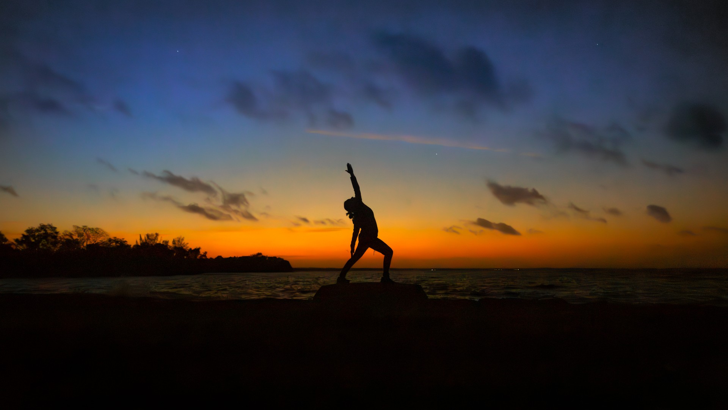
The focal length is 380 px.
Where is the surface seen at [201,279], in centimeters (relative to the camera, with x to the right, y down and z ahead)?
(-1796, 826, 4222)

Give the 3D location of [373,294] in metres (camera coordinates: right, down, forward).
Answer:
(0.24, 2.19, 9.43)

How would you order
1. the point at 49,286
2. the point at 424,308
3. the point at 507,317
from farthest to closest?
the point at 49,286 → the point at 424,308 → the point at 507,317

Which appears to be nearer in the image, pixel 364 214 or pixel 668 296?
pixel 364 214

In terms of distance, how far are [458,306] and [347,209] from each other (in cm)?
401

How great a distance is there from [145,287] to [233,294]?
6.96 metres

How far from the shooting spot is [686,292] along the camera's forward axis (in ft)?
54.3

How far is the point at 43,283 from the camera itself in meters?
28.6

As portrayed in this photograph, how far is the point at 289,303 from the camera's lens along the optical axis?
9.70 meters

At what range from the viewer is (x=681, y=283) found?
973 inches

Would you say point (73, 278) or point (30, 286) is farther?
point (73, 278)

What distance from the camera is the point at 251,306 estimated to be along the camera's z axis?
918cm

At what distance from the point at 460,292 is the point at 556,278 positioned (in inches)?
1083

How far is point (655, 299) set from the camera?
542 inches

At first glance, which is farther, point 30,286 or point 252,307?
point 30,286

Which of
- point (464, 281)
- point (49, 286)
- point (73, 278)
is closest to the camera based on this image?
point (49, 286)

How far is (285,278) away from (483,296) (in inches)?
1502

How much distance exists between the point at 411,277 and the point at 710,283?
114 feet

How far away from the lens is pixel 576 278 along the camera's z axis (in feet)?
130

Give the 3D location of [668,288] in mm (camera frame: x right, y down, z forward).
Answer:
(15658, 4283, 19703)

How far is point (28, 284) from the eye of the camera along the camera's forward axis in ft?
80.0

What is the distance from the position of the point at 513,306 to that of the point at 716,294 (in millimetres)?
13004

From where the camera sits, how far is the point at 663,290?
712 inches
